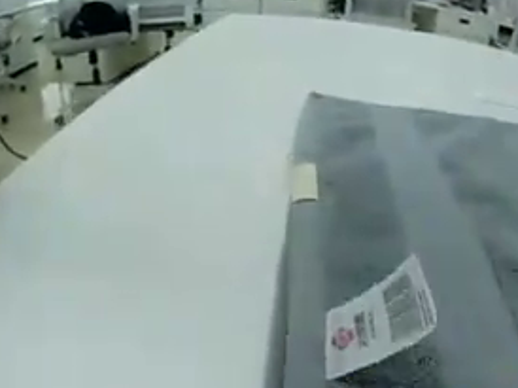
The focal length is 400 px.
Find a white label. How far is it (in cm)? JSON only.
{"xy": [380, 317], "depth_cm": 13.8}
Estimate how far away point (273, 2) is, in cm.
241.7
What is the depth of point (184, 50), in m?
0.570
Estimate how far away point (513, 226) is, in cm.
22.0
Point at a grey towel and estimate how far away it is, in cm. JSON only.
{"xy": [513, 273], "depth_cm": 18.4}
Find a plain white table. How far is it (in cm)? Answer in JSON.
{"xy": [97, 252], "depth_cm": 19.1}
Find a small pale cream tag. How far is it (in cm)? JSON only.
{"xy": [301, 180], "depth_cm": 24.9}
